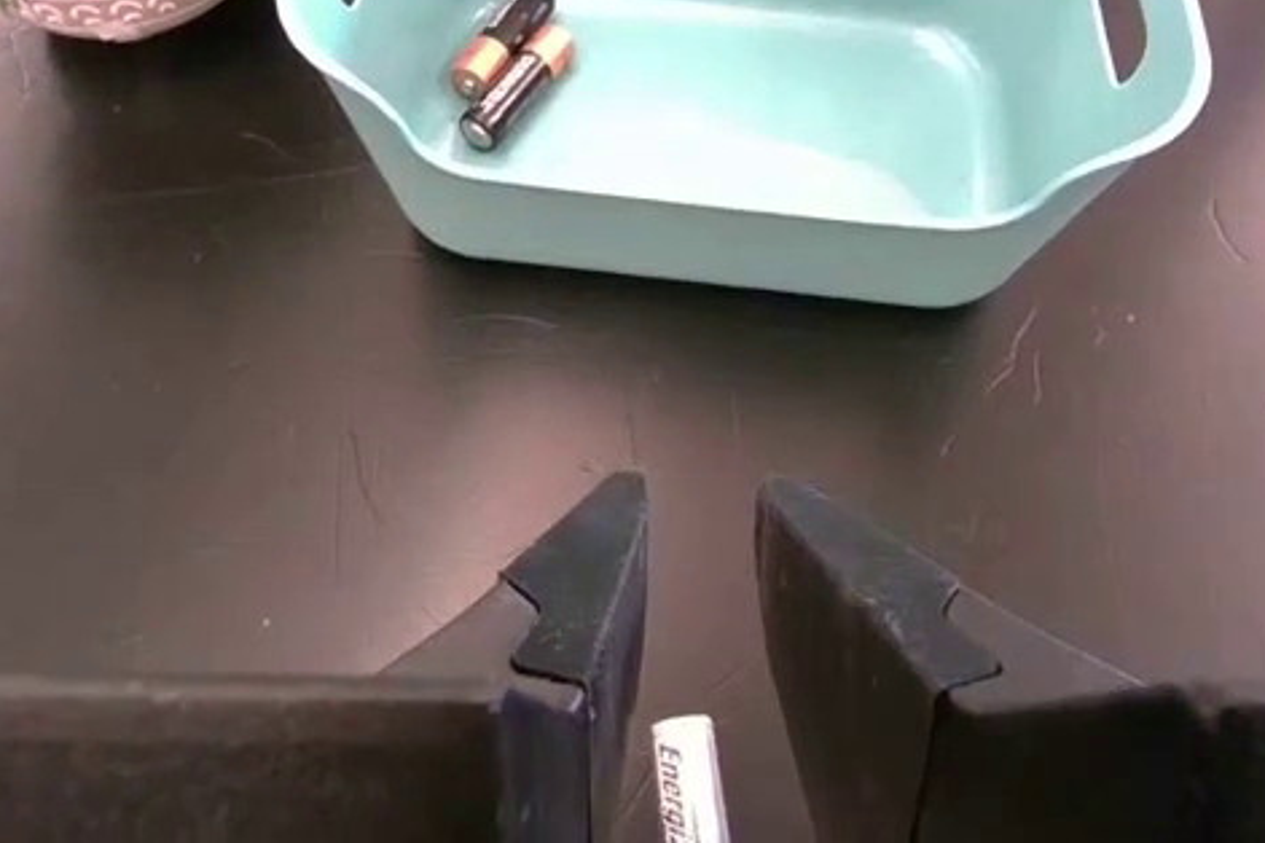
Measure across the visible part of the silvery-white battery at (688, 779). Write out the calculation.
True size ≈ 1.4 cm
Endpoints: (655, 784), (722, 776)
Size in the image = sqrt((722 - 655)^2 + (784 - 776)^2) = 67 px
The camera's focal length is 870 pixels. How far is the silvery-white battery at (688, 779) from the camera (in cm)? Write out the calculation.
Depth = focal length * true size / size in the image = 870 * 1.4 / 67 = 18.2 cm
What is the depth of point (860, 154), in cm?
26.8
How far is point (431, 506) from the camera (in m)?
0.216
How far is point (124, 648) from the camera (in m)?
0.197
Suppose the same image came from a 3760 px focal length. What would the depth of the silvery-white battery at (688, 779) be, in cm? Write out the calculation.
Depth = focal length * true size / size in the image = 3760 * 1.4 / 67 = 78.6 cm
